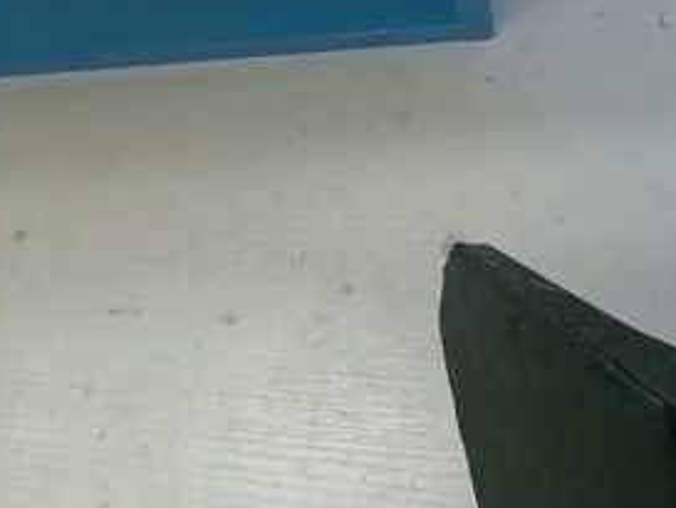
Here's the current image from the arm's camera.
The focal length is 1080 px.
Could you estimate how far the spot at pixel (221, 164) is from the camera? Round it.
Answer:
Approx. 42 centimetres
I want the one farther from the camera, the spot at pixel (593, 434) or the spot at pixel (206, 447).
Answer:
The spot at pixel (206, 447)
What's the range from the camera to the spot at pixel (283, 110)? Round it.
Answer:
Approx. 42 centimetres
distance camera the spot at pixel (142, 298)
Round it.
Answer:
Approx. 40 centimetres
Can you tell how far the spot at pixel (550, 206) is from the camera? Round it.
Answer:
Approx. 39 centimetres
Tell me how far into the scene the spot at pixel (162, 219) sits, measured from the camera. Round it.
Answer:
Approx. 41 centimetres
